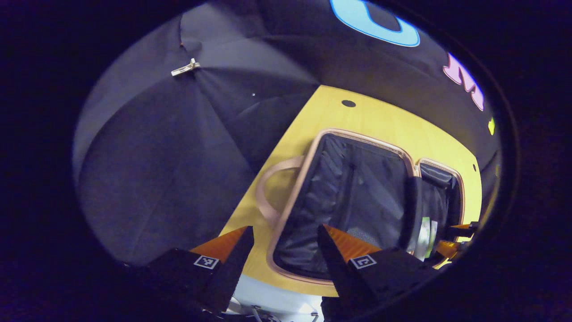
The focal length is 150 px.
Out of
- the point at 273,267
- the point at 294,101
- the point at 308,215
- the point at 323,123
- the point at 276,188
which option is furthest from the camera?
the point at 294,101

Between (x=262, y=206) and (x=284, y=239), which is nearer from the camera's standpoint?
(x=284, y=239)

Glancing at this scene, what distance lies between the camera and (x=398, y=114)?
16.31 inches

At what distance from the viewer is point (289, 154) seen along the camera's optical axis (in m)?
0.342

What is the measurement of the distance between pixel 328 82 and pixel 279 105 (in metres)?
0.268

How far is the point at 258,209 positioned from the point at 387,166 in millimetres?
289

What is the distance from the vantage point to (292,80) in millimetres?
548

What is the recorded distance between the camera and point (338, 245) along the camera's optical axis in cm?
8.9

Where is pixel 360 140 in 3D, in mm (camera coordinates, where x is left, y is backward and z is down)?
(-174, -295, -61)

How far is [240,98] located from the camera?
53.5 cm

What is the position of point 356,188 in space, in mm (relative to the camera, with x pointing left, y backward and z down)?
(-130, -234, 51)

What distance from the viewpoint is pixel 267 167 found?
1.062 ft

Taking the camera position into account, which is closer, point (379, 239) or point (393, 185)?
point (379, 239)

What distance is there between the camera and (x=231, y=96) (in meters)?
0.502

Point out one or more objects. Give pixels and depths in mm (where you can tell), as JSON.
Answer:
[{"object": "curved carry handle", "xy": [268, 188], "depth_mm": 287}, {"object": "metal clip", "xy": [185, 68]}, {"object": "tubes", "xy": [426, 232]}, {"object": "suitcase", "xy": [308, 161], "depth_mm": 256}, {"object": "yellow table", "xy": [371, 118], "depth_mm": 407}]

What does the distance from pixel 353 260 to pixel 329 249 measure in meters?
0.036

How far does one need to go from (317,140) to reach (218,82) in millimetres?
474

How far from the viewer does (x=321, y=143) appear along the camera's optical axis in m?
0.283
